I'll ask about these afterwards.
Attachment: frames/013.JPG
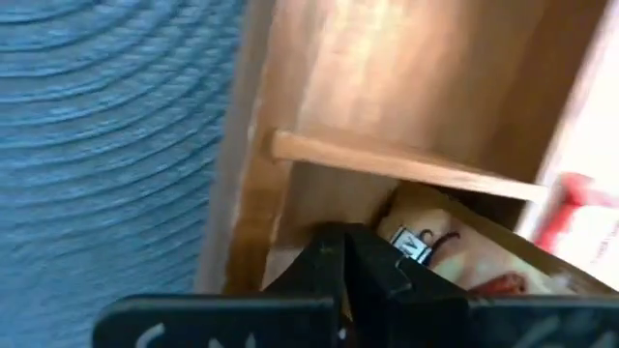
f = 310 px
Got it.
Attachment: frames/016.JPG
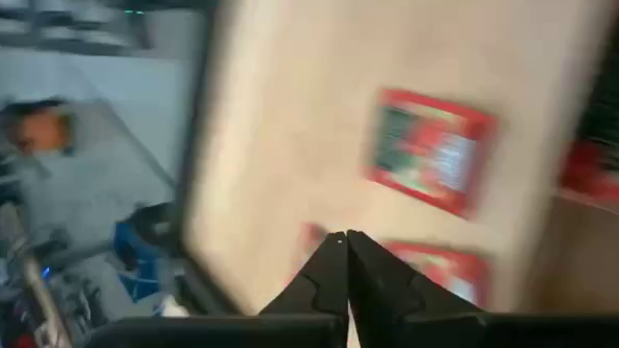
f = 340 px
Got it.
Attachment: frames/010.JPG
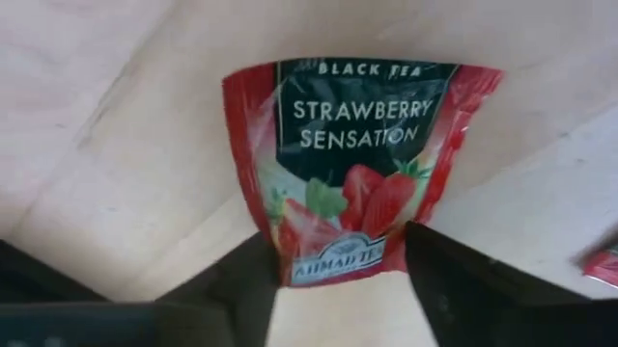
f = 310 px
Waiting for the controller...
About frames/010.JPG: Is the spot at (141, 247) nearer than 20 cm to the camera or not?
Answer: yes
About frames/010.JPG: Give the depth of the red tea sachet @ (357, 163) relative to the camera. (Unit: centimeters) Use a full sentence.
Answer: The distance between the camera and the red tea sachet @ (357, 163) comes out to 6.9 cm.
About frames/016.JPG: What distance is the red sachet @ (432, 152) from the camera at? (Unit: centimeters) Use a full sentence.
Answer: The camera is separated from the red sachet @ (432, 152) by 20.7 cm.
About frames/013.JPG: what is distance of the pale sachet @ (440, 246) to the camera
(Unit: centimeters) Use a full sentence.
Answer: The z-distance from the camera to the pale sachet @ (440, 246) is 9.9 cm.
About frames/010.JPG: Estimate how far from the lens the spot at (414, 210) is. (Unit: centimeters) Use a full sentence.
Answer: Measured from the camera, the spot at (414, 210) is 8.0 cm away.
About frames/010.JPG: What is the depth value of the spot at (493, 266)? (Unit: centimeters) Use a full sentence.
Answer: The distance between the camera and the spot at (493, 266) comes out to 7.0 cm.
